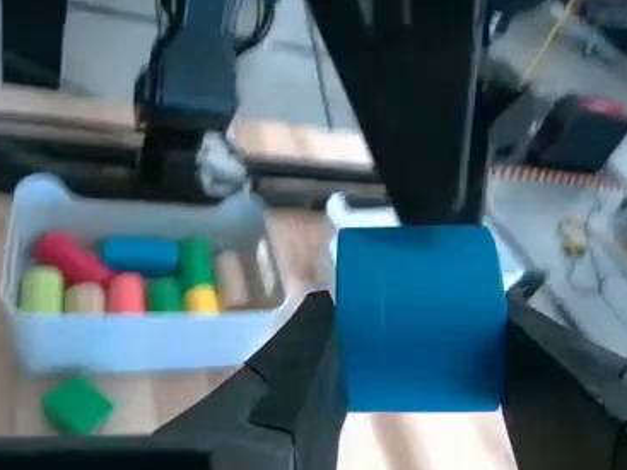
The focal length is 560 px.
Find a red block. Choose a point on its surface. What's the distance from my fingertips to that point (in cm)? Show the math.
Where the fingertips would meet: at (419, 320), depth ≈ 10.9 cm
Red block: at (60, 253), depth ≈ 43.7 cm
Forward = object depth - fingertip depth = 43.7 - 10.9 = 32.8 cm
Right of the fingertips ≈ -25.2 cm
Down from the fingertips ≈ 0.4 cm
Straight-line distance = √(forward² + right² + down²) = √(32.8² + (-25.2)² + 0.4²) = 41.4 cm
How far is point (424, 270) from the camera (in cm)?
9.9
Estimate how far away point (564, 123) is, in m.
3.133
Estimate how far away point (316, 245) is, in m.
0.623
